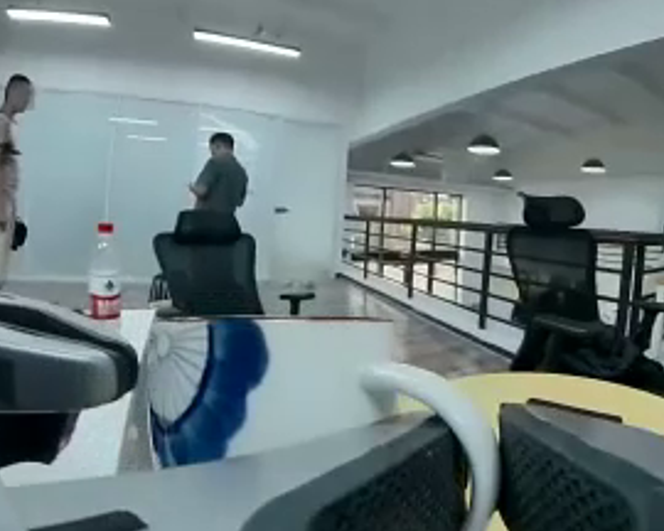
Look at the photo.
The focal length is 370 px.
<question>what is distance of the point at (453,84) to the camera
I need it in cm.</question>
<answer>~327 centimeters</answer>
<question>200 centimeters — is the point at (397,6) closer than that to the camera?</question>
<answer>nope</answer>
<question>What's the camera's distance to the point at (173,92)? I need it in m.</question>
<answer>~5.04 meters</answer>
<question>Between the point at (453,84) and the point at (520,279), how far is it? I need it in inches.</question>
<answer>~107 inches</answer>
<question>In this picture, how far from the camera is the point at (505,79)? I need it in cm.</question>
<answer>~259 centimeters</answer>
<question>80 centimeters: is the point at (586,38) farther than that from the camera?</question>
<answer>yep</answer>
